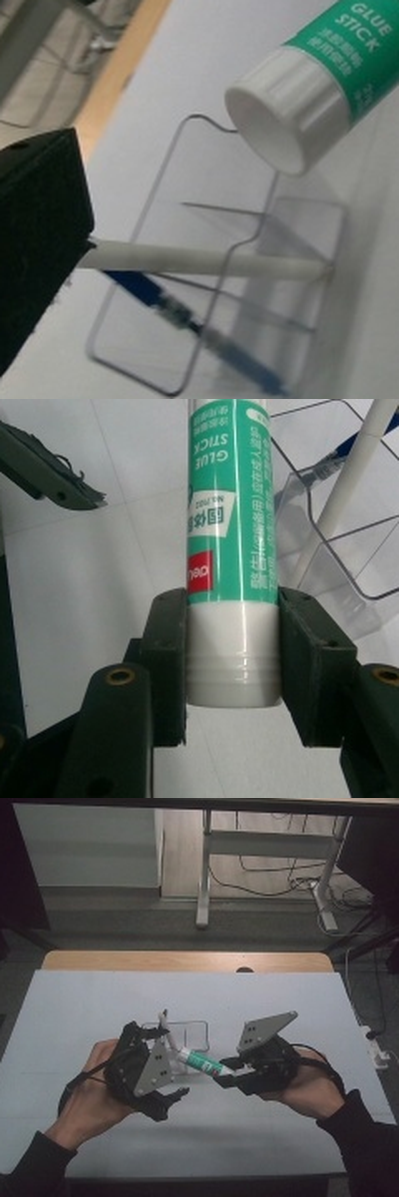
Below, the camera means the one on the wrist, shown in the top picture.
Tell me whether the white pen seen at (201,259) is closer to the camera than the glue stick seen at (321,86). no
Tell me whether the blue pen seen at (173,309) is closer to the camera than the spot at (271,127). no
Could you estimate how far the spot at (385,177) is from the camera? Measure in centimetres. Approximately 26.2 cm.
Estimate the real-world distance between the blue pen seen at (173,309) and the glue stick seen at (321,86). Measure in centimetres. The distance is about 15.4 cm.
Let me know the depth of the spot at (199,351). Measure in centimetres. 17.5 cm or so.
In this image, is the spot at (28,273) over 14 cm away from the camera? no
